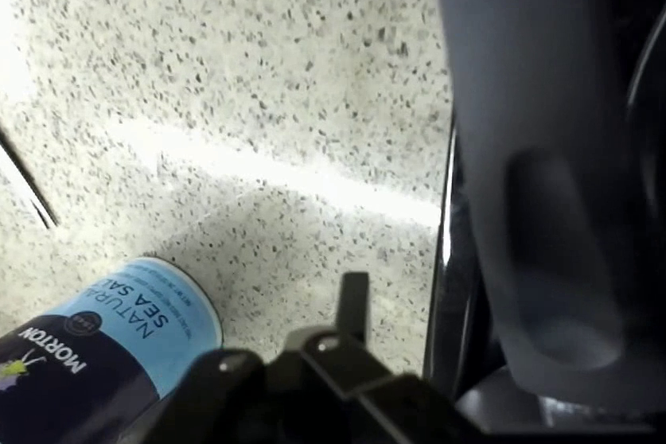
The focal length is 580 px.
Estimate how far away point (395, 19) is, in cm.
23.0
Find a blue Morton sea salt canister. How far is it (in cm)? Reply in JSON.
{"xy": [18, 417], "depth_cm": 26.8}
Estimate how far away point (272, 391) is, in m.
0.11
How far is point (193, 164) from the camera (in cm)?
31.5
